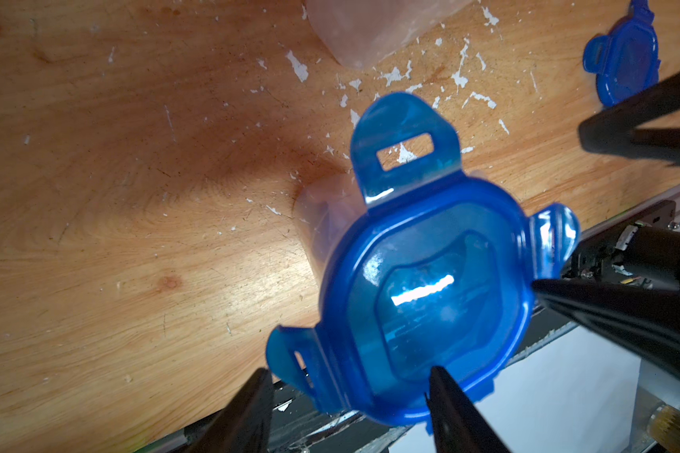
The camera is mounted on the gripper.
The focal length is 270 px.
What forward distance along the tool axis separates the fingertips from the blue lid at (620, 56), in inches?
10.6 inches
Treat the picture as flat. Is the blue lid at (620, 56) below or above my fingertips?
above
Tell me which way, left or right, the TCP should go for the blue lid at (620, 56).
right
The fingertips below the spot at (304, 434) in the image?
no
